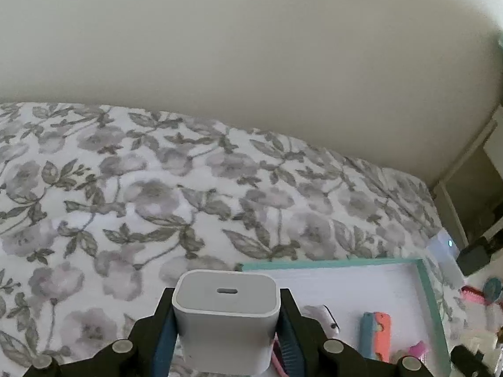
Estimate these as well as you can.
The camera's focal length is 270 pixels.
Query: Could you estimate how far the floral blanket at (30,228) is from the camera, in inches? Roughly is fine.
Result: 10
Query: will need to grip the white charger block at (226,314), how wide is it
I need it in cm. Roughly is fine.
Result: 4
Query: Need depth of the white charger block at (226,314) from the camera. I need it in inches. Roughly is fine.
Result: 4
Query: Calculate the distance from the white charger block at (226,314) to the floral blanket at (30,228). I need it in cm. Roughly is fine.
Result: 29
